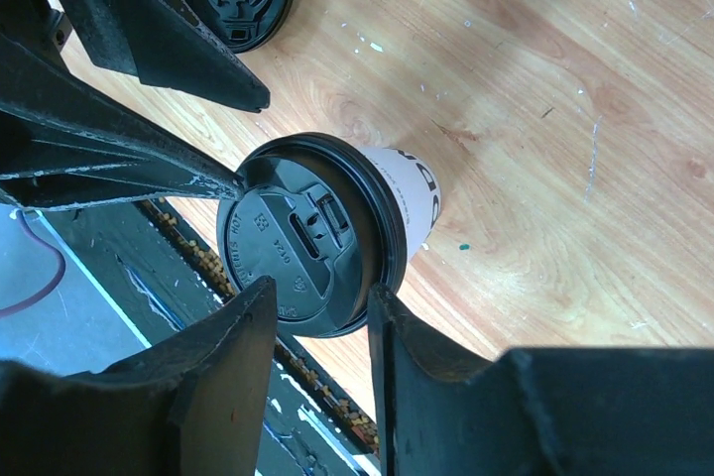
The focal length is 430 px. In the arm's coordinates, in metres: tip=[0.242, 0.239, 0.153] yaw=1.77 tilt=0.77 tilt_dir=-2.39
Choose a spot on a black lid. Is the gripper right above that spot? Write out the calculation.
Black lid: at (308, 233)
Spot straight below the gripper: (340, 274)
Gap right in the image ≈ -0.014 m
Gap up in the image ≈ 0.014 m
Image right, in the arm's axes = (cos(yaw), sin(yaw)) = (cos(1.77), sin(1.77)) = (-0.198, 0.980)
Image up, in the arm's axes = (-sin(yaw), cos(yaw)) = (-0.980, -0.198)
Move = gap right × image right + gap up × image up = -0.014 × (-0.198, 0.980) + 0.014 × (-0.980, -0.198) = (-0.011, -0.016) m
Target = tip + move = (0.242, 0.239) + (-0.011, -0.016) = (0.231, 0.223) m
Length of the move = √((-0.011)² + (-0.016)²) = 0.019 m
Lined up (within 0.02 m)? 0.019 < 0.02, so yes
